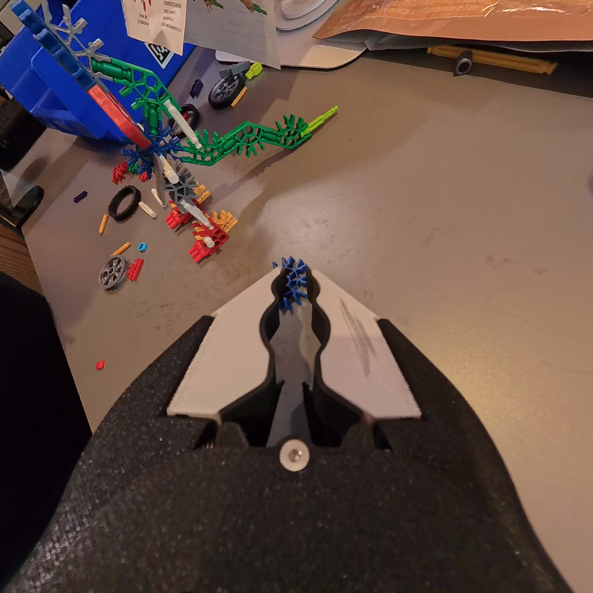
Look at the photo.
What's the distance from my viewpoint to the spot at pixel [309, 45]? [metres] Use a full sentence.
In camera coordinates, the spot at pixel [309, 45] has a depth of 0.250 m.
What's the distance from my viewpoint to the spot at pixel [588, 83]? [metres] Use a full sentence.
In camera coordinates, the spot at pixel [588, 83] has a depth of 0.142 m.
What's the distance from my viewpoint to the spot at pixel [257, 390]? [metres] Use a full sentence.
In camera coordinates, the spot at pixel [257, 390] has a depth of 0.069 m.
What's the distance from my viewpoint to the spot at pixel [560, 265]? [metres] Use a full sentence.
In camera coordinates, the spot at pixel [560, 265] has a depth of 0.121 m.
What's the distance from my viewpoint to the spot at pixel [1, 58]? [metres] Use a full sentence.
In camera coordinates, the spot at pixel [1, 58] has a depth of 0.370 m.
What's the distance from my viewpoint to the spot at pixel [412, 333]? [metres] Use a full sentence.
In camera coordinates, the spot at pixel [412, 333] has a depth of 0.137 m.
